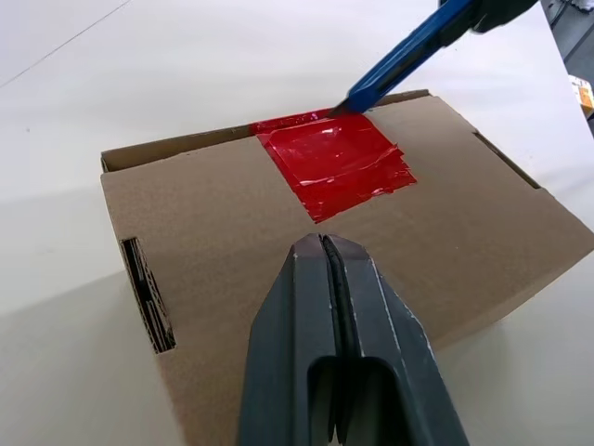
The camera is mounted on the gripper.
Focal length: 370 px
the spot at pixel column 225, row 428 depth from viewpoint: 0.075 m
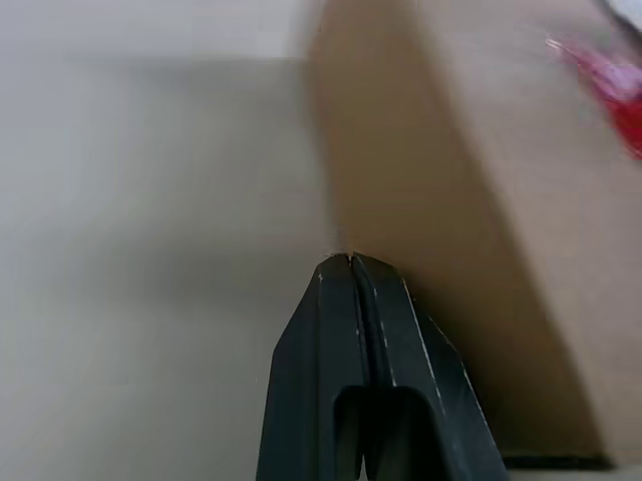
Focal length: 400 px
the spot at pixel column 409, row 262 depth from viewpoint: 0.082 m
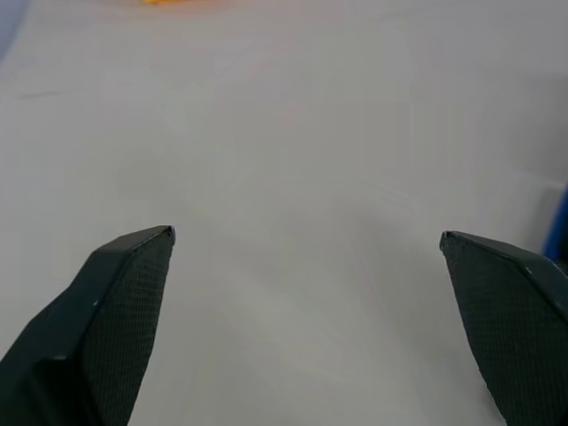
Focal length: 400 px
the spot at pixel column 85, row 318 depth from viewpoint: 0.060 m
